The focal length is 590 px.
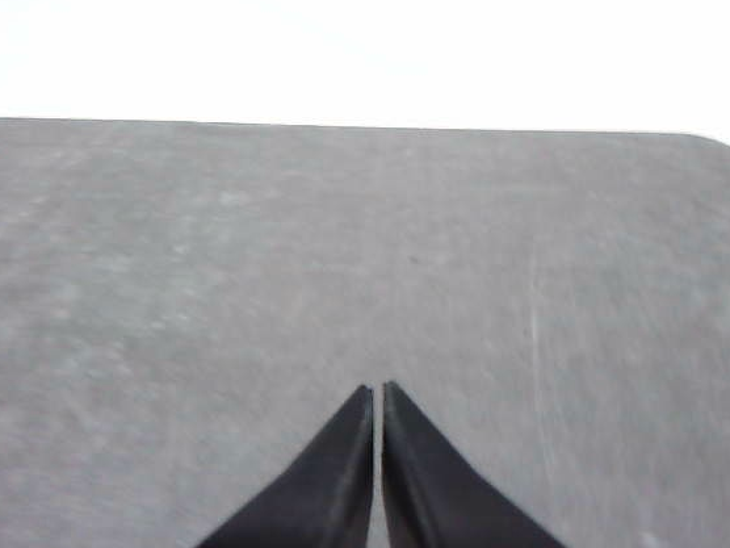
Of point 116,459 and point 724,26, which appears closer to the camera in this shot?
point 116,459

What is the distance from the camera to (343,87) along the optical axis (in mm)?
683

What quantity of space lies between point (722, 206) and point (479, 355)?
33.2cm

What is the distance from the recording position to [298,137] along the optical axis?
2.221 feet

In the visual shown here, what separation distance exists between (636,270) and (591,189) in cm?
14.0

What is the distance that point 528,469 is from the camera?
308 mm

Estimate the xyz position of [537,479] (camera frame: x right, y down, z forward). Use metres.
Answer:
(0.088, 0.104, 0.303)

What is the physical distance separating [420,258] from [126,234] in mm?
243

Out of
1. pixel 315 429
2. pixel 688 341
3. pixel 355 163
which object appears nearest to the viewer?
pixel 315 429

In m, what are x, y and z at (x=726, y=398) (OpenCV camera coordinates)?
(0.214, 0.074, 0.350)

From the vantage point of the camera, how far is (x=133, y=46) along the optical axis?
664 millimetres

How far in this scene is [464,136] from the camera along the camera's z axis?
69.0 centimetres

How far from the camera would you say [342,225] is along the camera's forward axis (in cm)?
51.3

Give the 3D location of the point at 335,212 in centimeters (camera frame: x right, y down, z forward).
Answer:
(-2.6, -5.5, 53.1)

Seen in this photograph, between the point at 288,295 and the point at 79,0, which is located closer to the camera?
the point at 288,295

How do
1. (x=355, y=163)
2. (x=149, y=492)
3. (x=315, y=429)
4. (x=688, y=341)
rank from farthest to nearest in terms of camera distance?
(x=355, y=163) → (x=688, y=341) → (x=315, y=429) → (x=149, y=492)

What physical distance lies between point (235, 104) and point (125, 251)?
0.951 ft

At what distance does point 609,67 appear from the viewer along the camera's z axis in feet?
2.170

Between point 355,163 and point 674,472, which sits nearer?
point 674,472

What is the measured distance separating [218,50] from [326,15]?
12.7 cm

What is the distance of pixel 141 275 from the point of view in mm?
447

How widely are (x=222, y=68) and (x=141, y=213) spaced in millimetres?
237

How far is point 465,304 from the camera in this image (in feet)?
1.385
